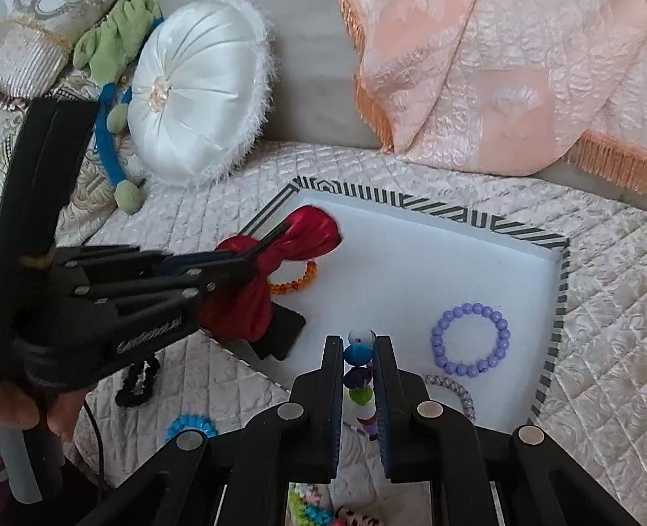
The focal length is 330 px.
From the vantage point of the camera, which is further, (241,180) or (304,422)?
(241,180)

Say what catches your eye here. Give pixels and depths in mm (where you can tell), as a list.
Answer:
- bow [310,232]: 219 mm
- white round cushion [199,94]: 452 mm
- greyish braided band [456,388]
- peach fringed throw [560,45]: 228 mm
- multicoloured bead bracelet [359,380]
- black scrunchie [137,383]: 296 mm

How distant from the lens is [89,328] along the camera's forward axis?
91mm

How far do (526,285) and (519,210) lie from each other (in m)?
0.115

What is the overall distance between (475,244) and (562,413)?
18.7cm

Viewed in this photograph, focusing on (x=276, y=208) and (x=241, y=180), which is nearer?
(x=276, y=208)

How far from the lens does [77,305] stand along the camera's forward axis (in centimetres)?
9.9

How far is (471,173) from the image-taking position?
1.309 ft

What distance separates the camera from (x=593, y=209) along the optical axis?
11.70 inches

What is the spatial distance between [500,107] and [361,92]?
7.39 inches

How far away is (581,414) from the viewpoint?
0.174 metres

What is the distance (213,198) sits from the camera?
515 mm

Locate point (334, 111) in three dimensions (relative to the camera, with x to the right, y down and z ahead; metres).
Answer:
(0.015, -0.260, 0.520)

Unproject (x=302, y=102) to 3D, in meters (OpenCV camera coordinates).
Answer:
(-0.042, -0.289, 0.541)

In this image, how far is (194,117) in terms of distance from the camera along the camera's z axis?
1.543ft

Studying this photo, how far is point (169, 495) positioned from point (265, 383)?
0.231 m

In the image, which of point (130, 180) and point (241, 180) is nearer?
point (241, 180)

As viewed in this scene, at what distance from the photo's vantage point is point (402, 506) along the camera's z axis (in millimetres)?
176
